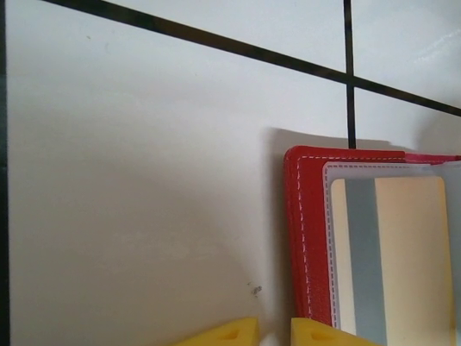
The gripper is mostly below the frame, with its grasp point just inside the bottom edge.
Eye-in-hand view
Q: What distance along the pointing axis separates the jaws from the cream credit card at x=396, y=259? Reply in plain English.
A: That'd be 1.2 inches.
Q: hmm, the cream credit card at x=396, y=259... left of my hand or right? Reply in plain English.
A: Right, judging by the image.
